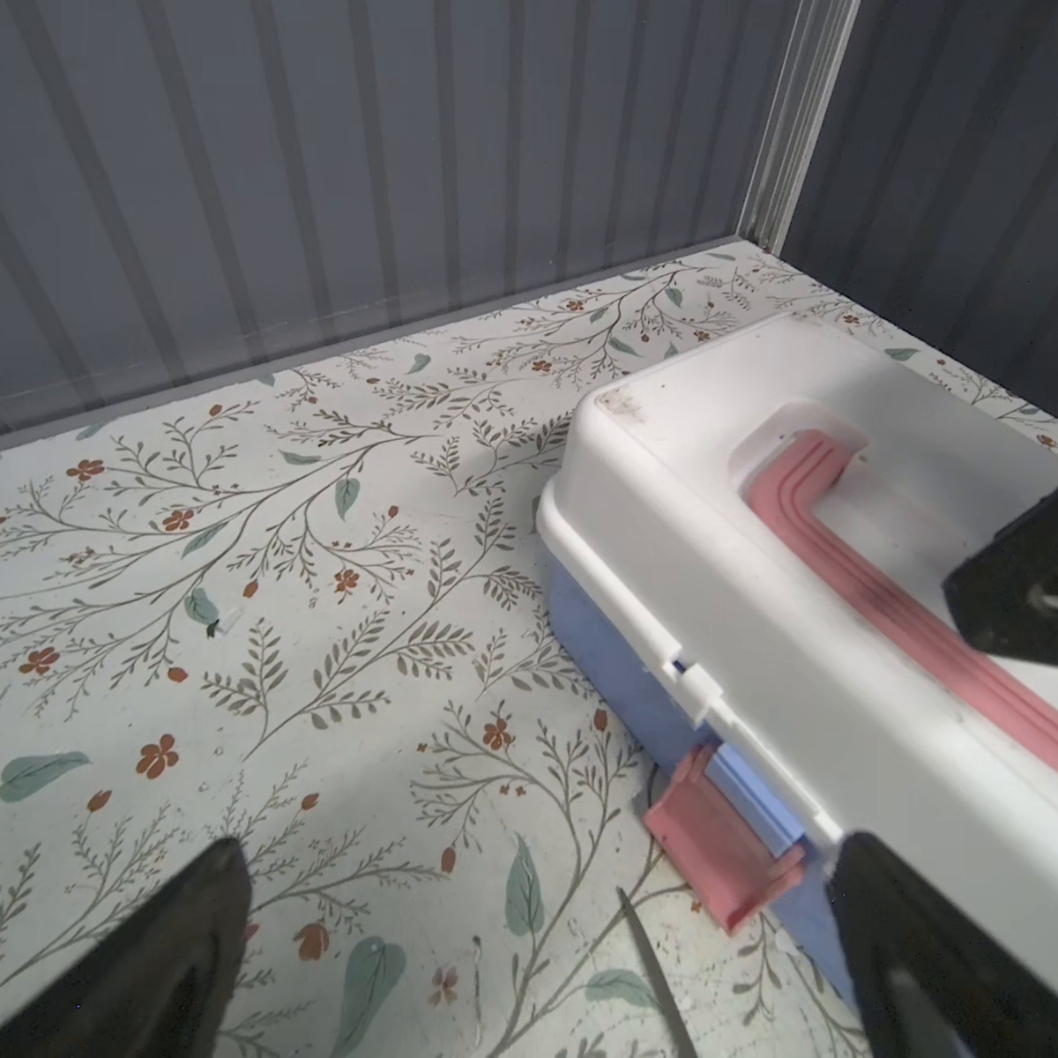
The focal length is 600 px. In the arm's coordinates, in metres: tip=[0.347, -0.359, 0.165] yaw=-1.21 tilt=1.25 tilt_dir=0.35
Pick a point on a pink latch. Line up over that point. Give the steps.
Pink latch: pixel (719, 853)
Going straight down, the gripper lands at: (514, 1024)
Offset right in the picture ≈ 0.068 m
Offset up in the picture ≈ 0.038 m
Picture right, in the arm's axes = (cos(yaw), sin(yaw)) = (cos(-1.21), sin(-1.21)) = (0.353, -0.936)
Picture up, in the arm's axes = (-sin(yaw), cos(yaw)) = (0.936, 0.353)
Move = offset right × picture right + offset up × picture up = 0.068 × (0.353, -0.936) + 0.038 × (0.936, 0.353) = (0.060, -0.050) m
New position = tip + move = (0.347, -0.359) + (0.060, -0.050) = (0.407, -0.409) m
Distance to move = √(0.060² + (-0.050)²) = 0.078 m
Lined up before moving (within 0.02 m)? 0.078 ≥ 0.02, so no
